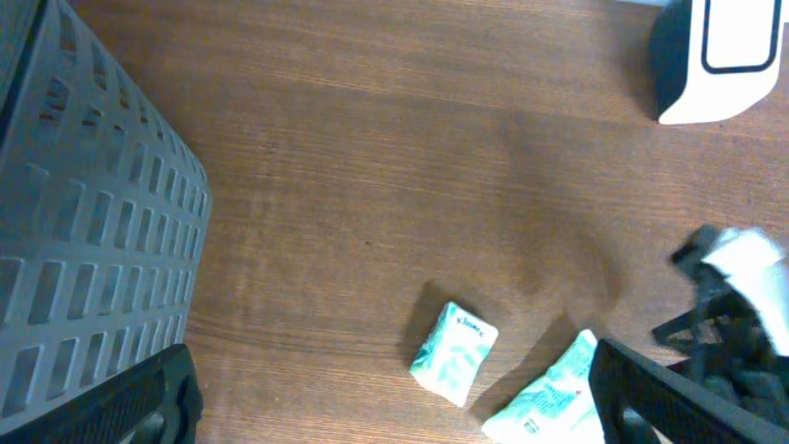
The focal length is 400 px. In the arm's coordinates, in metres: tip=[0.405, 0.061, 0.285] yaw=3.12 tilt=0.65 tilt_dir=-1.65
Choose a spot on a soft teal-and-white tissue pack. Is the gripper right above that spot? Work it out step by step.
Soft teal-and-white tissue pack: pixel (459, 344)
Going straight down, the gripper lands at: (381, 316)
Gap right in the picture ≈ 0.070 m
Gap up in the picture ≈ -0.024 m
Picture right, in the arm's axes = (cos(yaw), sin(yaw)) = (cos(3.12), sin(3.12)) = (-1.000, 0.022)
Picture up, in the arm's axes = (-sin(yaw), cos(yaw)) = (-0.022, -1.000)
Move = gap right × picture right + gap up × picture up = 0.070 × (-1.000, 0.022) + (-0.024) × (-0.022, -1.000) = (-0.069, 0.026) m
New position = tip + move = (0.405, 0.061) + (-0.069, 0.026) = (0.336, 0.087) m
Distance to move = √((-0.069)² + 0.026²) = 0.074 m
Lined up (within 0.02 m)? 0.074 ≥ 0.02, so no
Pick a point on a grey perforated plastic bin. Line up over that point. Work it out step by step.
Grey perforated plastic bin: pixel (105, 195)
Going straight down, the gripper lands at: (381, 316)
Gap right in the picture ≈ -0.152 m
Gap up in the picture ≈ 0.069 m
Picture right, in the arm's axes = (cos(yaw), sin(yaw)) = (cos(3.12), sin(3.12)) = (-1.000, 0.022)
Picture up, in the arm's axes = (-sin(yaw), cos(yaw)) = (-0.022, -1.000)
Move = gap right × picture right + gap up × picture up = -0.152 × (-1.000, 0.022) + 0.069 × (-0.022, -1.000) = (0.150, -0.072) m
New position = tip + move = (0.405, 0.061) + (0.150, -0.072) = (0.555, -0.011) m
Distance to move = √(0.150² + (-0.072)²) = 0.166 m
Lined up before the move (within 0.02 m)? 0.166 ≥ 0.02, so no
